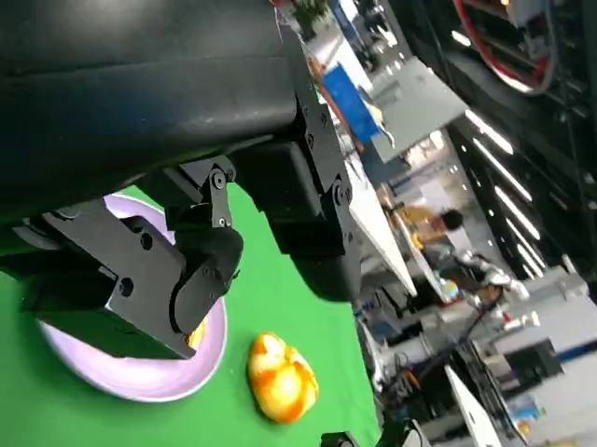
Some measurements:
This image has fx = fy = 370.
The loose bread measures 92 millimetres across.
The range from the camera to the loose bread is 408 millimetres.
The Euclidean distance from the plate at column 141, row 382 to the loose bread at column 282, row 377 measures 163 millimetres.
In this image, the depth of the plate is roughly 293 millimetres.
